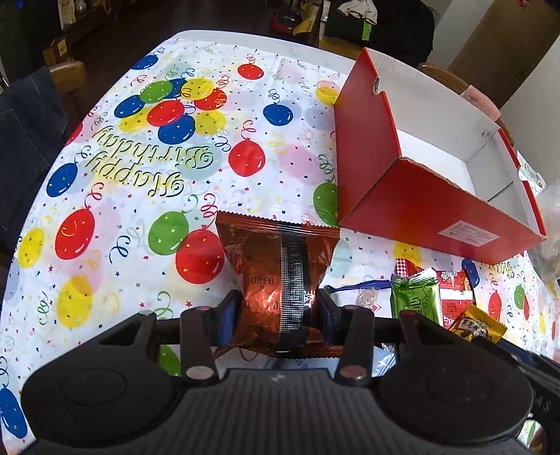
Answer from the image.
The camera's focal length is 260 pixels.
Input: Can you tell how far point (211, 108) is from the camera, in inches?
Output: 11.6
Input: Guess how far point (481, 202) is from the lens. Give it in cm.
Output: 17.4
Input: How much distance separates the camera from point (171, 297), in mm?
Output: 194
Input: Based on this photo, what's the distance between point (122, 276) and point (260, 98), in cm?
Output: 27.5
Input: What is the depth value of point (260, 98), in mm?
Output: 320
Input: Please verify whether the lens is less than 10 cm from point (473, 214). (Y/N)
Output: N.
